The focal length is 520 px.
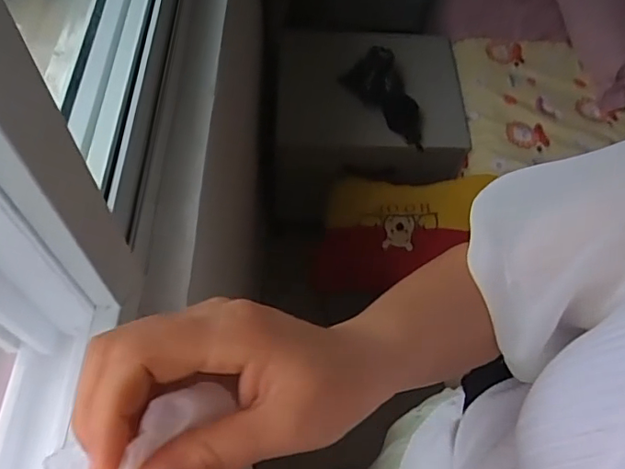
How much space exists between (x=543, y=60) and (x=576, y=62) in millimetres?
103

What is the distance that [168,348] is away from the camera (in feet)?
0.590

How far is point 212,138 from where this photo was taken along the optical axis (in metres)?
1.231

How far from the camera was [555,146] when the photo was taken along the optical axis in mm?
1255

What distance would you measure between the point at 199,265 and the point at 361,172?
45.2 centimetres

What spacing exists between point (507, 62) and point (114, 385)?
145.1 centimetres

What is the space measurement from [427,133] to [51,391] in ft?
3.335

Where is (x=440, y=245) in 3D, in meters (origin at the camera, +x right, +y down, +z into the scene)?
(0.269, 0.022, 1.098)

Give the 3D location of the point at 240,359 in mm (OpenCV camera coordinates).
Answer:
(-26, 45, 189)

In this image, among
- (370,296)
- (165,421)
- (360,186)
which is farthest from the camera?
(360,186)

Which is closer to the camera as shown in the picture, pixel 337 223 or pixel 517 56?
pixel 337 223

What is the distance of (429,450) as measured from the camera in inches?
17.36

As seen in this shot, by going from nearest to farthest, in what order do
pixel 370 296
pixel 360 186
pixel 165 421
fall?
pixel 165 421, pixel 370 296, pixel 360 186

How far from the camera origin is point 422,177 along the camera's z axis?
4.227 ft

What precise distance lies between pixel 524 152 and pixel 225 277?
774 millimetres

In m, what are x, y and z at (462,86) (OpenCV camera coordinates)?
(0.377, -0.370, 1.313)

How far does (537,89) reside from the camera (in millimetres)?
1376

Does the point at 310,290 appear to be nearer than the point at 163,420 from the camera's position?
No

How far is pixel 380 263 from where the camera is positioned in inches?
47.37

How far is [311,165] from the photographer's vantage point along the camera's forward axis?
127.5 centimetres

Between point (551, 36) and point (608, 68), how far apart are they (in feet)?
0.604

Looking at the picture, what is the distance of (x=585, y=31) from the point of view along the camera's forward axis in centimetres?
149.8

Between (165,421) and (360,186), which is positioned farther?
(360,186)
